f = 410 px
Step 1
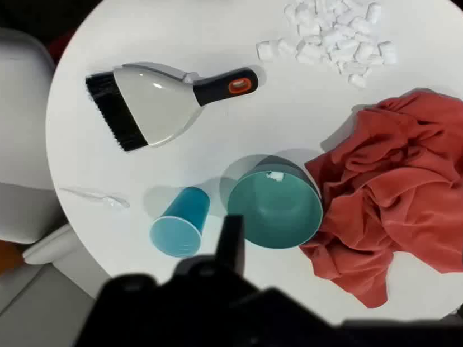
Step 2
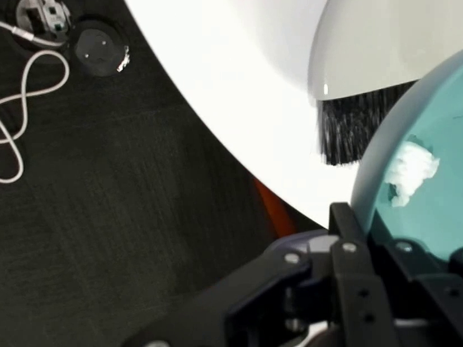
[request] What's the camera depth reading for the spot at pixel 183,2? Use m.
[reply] Roughly 0.296 m.
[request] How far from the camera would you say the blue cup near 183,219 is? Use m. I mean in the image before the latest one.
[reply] Roughly 0.710 m.
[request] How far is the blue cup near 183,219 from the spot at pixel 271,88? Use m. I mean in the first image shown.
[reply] Roughly 0.264 m.
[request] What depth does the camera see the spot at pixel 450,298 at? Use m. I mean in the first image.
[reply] Roughly 0.807 m.
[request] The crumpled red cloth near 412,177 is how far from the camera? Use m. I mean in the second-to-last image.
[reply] Roughly 0.602 m.
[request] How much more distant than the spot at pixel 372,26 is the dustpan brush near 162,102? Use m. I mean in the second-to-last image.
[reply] Roughly 0.110 m.
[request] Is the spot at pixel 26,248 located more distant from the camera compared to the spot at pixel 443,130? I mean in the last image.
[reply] Yes.
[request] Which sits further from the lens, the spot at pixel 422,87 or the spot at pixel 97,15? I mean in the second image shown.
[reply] The spot at pixel 97,15.
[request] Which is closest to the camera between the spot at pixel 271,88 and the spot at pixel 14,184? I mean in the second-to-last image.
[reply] The spot at pixel 271,88.
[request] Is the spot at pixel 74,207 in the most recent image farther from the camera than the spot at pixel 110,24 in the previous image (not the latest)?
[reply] Yes.
